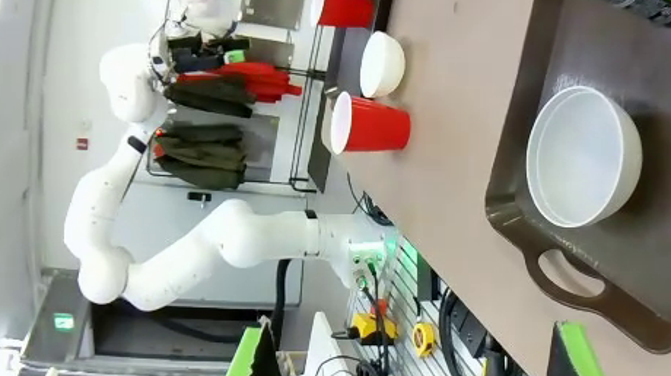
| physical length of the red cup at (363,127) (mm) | 127 |
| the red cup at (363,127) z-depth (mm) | 789 |
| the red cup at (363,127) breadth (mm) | 77 |
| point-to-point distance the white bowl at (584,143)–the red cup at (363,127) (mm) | 411 |
